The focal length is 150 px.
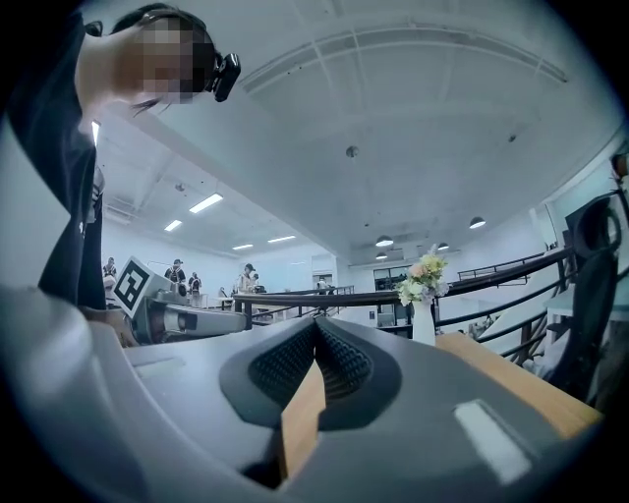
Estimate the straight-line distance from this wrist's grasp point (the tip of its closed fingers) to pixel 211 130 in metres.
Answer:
1.786

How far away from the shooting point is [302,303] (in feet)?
3.400

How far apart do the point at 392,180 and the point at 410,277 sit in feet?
11.666

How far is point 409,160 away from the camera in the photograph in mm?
2692

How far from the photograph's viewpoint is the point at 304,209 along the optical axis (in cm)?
278.7

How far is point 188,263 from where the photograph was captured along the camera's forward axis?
4.456 metres

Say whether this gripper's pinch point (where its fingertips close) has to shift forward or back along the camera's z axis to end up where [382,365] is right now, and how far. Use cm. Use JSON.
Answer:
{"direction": "back", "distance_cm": 5.4}

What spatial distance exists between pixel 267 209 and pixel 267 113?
1.570 metres

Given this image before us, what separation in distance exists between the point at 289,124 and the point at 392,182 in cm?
270.3

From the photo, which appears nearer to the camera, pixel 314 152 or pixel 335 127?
pixel 335 127

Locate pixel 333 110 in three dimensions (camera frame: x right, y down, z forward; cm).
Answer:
(28.3, -213.9, 187.2)

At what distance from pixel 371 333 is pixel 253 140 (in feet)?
7.278

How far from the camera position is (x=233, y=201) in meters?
3.808

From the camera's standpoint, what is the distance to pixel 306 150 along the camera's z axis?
8.468ft

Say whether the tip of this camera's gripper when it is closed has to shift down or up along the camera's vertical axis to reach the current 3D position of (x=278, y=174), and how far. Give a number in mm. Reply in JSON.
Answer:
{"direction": "up", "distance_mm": 1119}

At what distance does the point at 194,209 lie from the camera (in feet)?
9.442

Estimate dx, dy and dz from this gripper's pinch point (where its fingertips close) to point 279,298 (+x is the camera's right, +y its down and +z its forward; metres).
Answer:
(-0.277, 0.363, 1.007)

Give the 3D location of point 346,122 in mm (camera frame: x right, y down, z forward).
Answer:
(515, -2072, 2059)

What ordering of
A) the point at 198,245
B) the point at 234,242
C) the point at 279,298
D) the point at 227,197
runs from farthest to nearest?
the point at 234,242 > the point at 198,245 > the point at 227,197 > the point at 279,298

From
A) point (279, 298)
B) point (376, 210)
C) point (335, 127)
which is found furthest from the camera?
point (376, 210)

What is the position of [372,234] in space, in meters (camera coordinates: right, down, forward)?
(2.196, -0.421, 5.497)

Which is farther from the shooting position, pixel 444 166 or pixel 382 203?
pixel 382 203

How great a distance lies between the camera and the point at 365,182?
10.972 feet

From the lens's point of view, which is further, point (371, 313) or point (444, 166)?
point (371, 313)

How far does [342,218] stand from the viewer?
4678 millimetres

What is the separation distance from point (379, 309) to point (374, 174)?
6.135 metres

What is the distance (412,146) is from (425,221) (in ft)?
10.879
